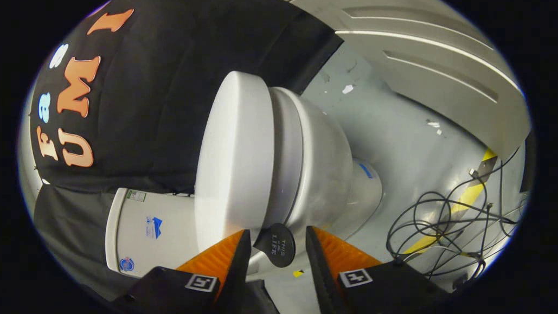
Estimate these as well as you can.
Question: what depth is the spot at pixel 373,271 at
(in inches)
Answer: It's 2.4 inches away.

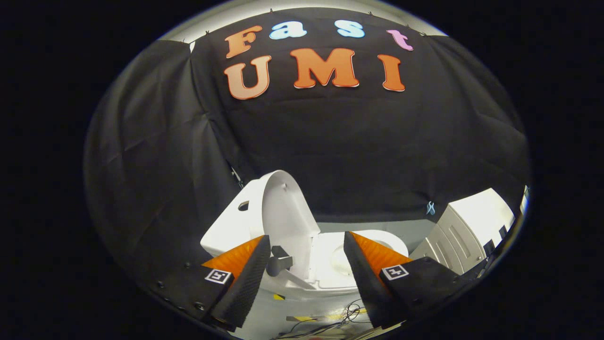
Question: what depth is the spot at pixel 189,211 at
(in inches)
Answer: It's 26.9 inches away.

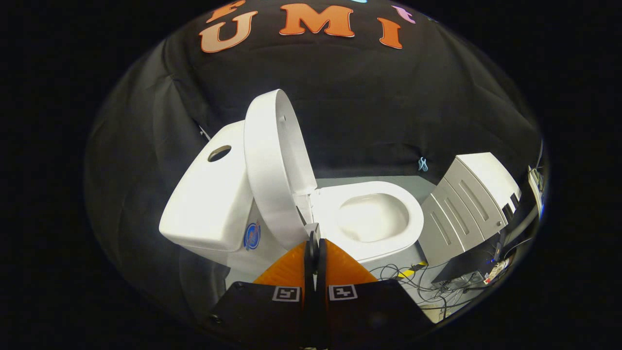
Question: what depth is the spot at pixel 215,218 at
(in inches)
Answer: It's 6.2 inches away.

